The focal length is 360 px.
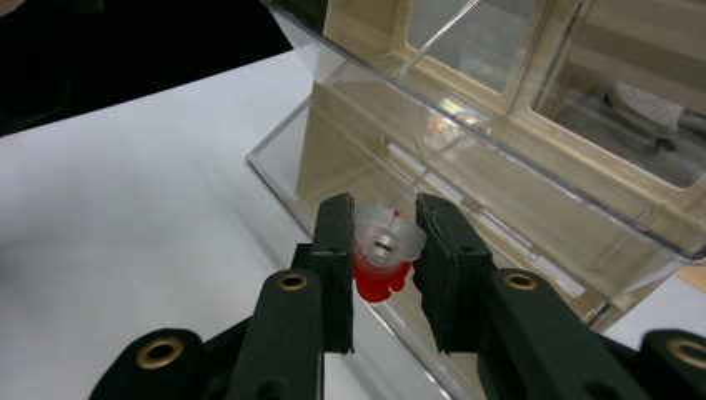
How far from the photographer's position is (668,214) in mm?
213

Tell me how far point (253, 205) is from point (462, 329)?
13.06 inches

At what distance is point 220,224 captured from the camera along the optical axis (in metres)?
0.365

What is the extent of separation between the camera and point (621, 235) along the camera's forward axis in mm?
118

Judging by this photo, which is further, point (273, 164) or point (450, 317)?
point (273, 164)

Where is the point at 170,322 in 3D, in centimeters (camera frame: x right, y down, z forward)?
(-14.8, 10.0, 29.4)

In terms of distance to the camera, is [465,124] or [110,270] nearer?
[465,124]

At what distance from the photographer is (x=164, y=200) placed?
0.384 m

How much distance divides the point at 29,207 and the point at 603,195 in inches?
20.18

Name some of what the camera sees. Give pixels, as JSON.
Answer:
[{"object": "clear bin", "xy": [467, 190]}]

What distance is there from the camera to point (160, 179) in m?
0.407

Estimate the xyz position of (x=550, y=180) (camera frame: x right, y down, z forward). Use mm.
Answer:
(68, -6, 124)

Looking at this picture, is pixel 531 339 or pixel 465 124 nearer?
pixel 531 339

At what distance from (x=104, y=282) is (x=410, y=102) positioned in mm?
311

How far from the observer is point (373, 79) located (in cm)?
18.0

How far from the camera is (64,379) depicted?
0.262 metres

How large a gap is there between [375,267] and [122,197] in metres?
0.390

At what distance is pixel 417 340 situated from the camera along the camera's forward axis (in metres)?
0.214
